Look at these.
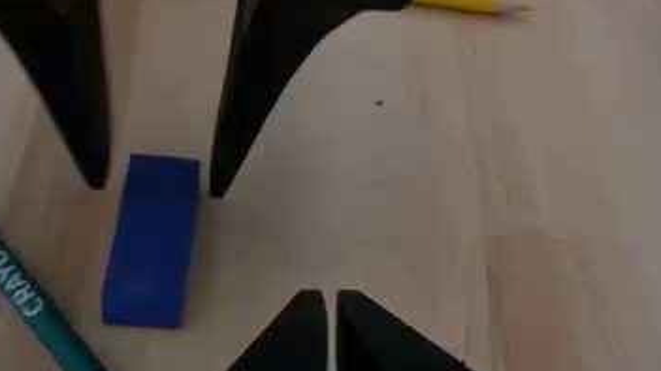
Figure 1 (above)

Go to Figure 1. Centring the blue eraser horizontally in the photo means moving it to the right.
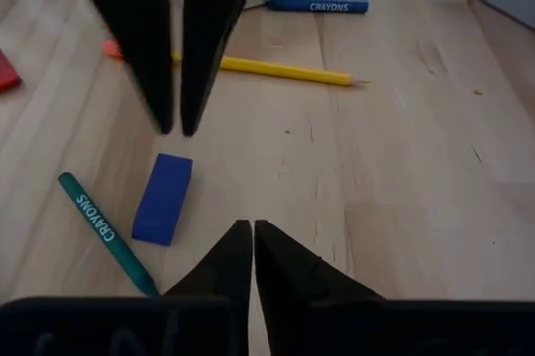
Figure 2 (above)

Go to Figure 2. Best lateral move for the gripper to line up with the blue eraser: left.
